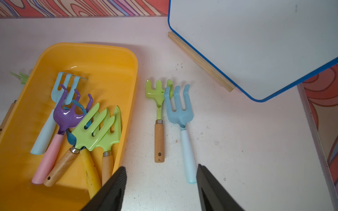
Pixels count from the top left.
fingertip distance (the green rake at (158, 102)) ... 9 inches
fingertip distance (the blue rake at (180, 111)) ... 8 inches
